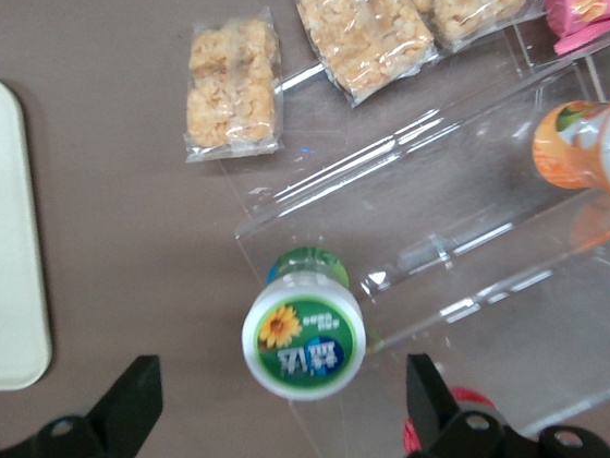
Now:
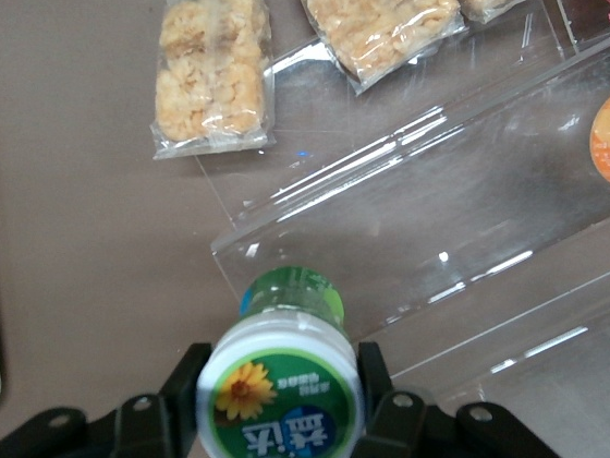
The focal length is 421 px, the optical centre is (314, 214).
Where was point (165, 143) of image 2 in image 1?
[195, 149]
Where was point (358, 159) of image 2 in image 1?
[353, 161]
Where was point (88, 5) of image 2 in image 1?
[127, 33]
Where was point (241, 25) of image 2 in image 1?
[256, 52]
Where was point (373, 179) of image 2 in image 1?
[365, 178]
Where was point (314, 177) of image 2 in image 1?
[316, 176]
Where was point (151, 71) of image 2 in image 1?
[181, 89]
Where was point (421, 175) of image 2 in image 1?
[405, 174]
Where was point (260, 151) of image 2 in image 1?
[272, 155]
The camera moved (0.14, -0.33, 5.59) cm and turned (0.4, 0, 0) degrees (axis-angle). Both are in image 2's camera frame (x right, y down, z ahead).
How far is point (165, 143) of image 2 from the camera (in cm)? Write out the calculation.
Same point in image 1: (195, 149)
Lens distortion: small
With the camera's turn undone = (195, 149) rotated by (-0.4, 0, 0) degrees = (195, 152)
Shift in x = 195 - 165 = 30 px
Pixels from centre = 195 - 314 = -119 px
Depth = (focal length · move right - pixels from centre · move ahead) / shift = (421 · 0.14 - (-119) · 5.59) / 30 = (58.94 - (-665.21)) / 30 = 724.15 / 30 = 24.1 cm
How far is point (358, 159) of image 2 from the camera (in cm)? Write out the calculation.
Same point in image 1: (353, 161)
Lens distortion: small
With the camera's turn undone = (353, 161) rotated by (-0.4, 0, 0) degrees = (353, 164)
Shift in x = 353 - 358 = -5 px, too small to triangulate
Depth by eye ≈ 28.6 cm
